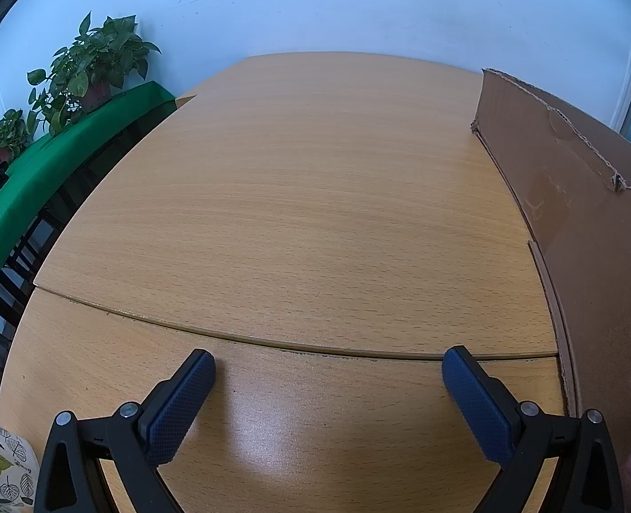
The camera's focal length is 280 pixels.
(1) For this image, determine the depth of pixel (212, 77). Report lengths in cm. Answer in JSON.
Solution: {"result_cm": 47.9}
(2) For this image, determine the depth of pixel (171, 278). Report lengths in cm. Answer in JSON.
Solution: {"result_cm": 14.5}
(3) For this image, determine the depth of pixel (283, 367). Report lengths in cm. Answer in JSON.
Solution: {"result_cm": 11.3}
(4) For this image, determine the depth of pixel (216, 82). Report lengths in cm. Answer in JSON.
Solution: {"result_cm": 43.9}
